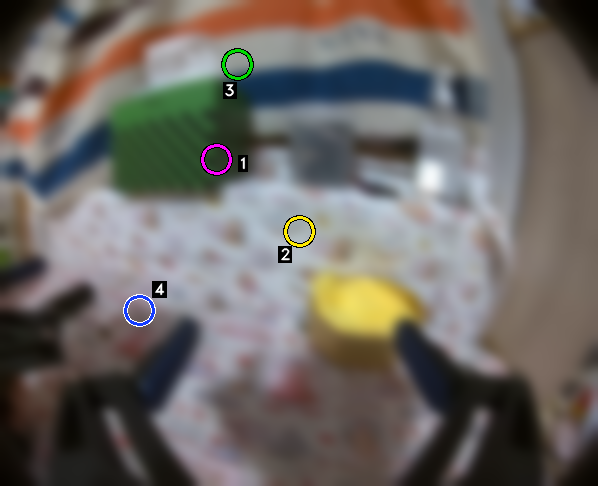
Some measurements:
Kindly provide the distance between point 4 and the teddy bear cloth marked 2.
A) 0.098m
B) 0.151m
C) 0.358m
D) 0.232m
D
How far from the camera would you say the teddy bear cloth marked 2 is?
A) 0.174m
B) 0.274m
B
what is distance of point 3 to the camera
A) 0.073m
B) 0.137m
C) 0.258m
C
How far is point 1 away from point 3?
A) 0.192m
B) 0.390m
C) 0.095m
A
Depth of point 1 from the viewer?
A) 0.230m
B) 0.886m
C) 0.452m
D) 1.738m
A
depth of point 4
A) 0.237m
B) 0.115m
A
